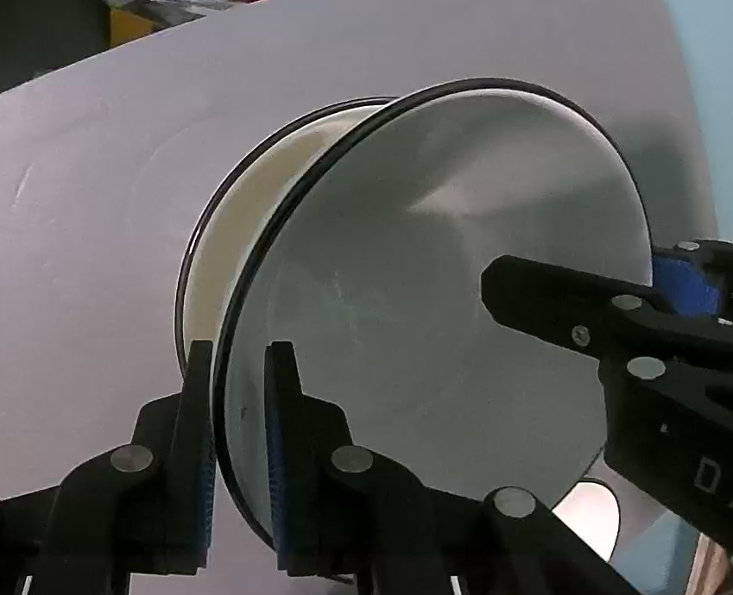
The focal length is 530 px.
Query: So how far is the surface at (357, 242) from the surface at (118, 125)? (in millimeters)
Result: I'd say 91 mm.
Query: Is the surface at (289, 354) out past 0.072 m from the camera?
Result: Yes
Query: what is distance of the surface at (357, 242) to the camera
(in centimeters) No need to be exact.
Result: I'd say 13 cm.
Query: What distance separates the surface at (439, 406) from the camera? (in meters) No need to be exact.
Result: Estimated at 0.15 m.
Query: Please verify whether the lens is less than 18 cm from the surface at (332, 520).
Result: Yes
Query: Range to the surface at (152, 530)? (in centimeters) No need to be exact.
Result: Its depth is about 7 cm.
